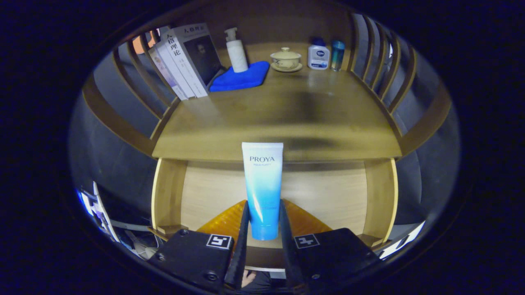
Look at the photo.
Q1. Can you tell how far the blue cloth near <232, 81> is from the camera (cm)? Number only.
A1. 27.2

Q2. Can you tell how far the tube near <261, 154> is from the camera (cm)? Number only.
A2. 11.2

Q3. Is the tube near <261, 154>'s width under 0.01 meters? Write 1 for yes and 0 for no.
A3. 0

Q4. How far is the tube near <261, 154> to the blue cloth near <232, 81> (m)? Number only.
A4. 0.265

